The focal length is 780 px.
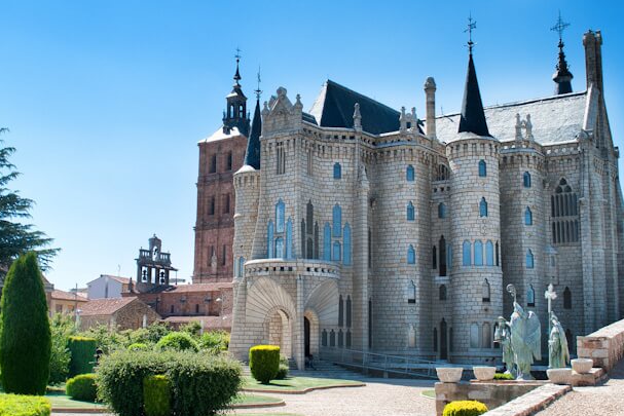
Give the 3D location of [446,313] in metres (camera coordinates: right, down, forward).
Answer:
(8.00, 6.29, 46.16)

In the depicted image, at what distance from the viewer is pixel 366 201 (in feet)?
147

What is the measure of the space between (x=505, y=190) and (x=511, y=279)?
5.62 m

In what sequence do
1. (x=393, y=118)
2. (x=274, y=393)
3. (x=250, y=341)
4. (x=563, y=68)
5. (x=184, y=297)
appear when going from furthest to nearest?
(x=184, y=297)
(x=563, y=68)
(x=393, y=118)
(x=250, y=341)
(x=274, y=393)

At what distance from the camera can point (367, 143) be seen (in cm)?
4661

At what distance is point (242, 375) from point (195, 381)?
5.34ft

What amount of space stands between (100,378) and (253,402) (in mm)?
6616

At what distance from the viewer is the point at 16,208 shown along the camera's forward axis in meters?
38.3

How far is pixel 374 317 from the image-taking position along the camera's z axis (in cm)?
4552

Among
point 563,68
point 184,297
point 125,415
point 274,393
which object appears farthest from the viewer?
point 184,297

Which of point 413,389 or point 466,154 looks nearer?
point 413,389

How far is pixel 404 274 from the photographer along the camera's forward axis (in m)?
45.2

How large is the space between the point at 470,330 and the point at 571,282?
29.7 ft

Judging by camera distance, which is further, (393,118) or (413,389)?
(393,118)

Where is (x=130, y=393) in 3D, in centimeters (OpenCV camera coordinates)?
(-441, 451, 1891)

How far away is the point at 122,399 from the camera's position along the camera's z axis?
18866 mm

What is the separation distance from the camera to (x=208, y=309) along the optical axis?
7434 cm

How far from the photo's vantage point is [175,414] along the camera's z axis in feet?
62.5

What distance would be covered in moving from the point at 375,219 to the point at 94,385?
25.1 metres

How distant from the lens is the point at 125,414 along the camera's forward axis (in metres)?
19.0

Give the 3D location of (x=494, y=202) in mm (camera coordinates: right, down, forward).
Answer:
(10726, -301, 45558)

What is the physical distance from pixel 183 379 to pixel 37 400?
6142 mm

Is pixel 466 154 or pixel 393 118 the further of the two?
pixel 393 118
